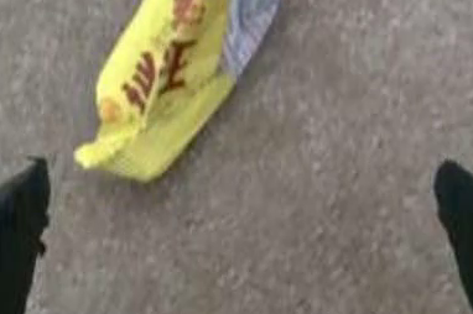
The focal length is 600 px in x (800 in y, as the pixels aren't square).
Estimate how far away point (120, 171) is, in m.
0.223
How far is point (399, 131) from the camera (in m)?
0.222
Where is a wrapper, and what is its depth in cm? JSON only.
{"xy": [188, 42], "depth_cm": 22.0}
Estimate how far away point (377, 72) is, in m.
0.233
